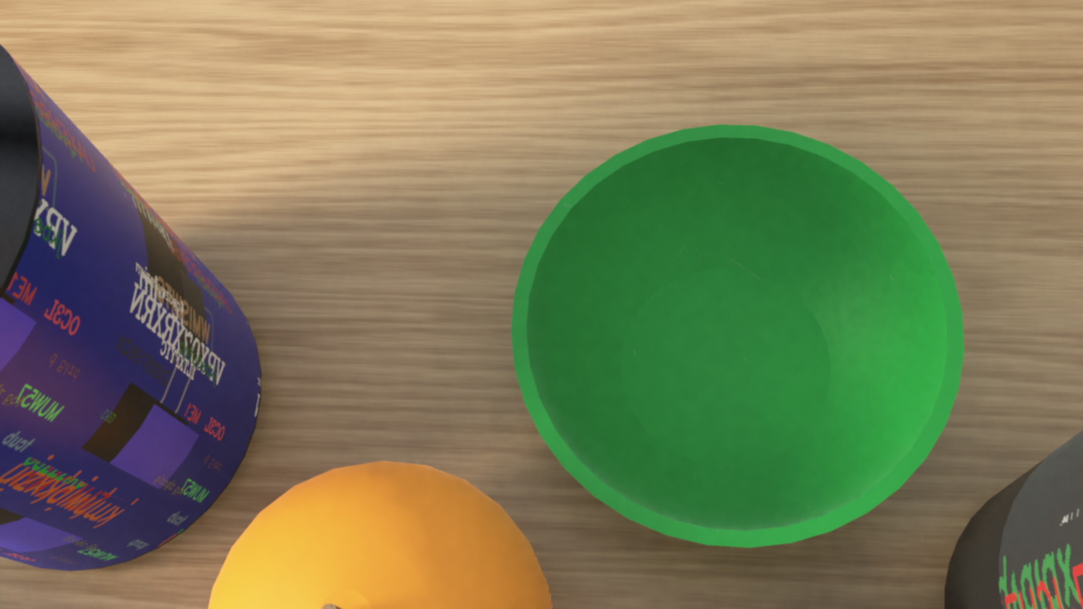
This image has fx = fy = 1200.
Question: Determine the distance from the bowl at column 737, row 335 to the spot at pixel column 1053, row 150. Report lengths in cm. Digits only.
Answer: 8.5

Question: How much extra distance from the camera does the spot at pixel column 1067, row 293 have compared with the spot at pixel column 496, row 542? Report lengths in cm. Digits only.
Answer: 5.3

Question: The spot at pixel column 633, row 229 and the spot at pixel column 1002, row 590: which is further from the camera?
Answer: spot at pixel column 633, row 229

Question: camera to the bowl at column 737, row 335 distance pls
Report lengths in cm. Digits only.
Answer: 25.6

